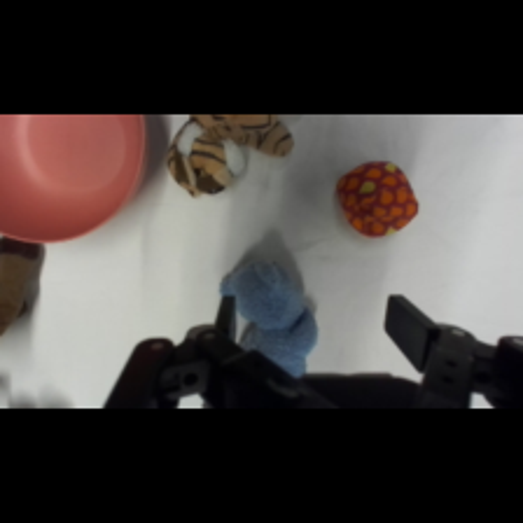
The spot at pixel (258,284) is two inches above the table.
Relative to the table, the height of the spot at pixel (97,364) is zero inches.
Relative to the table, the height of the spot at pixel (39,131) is zero inches.
